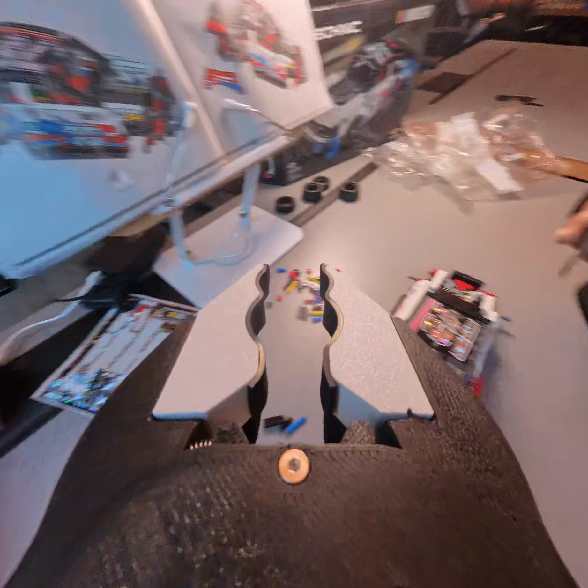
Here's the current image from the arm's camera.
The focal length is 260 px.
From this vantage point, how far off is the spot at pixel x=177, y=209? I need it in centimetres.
27.0 centimetres
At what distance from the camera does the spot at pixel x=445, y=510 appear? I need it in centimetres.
4.5 centimetres
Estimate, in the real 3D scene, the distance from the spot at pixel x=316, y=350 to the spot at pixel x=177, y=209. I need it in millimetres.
229 millimetres
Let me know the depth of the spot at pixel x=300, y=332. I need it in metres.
0.347 metres
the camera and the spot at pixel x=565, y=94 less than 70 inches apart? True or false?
true
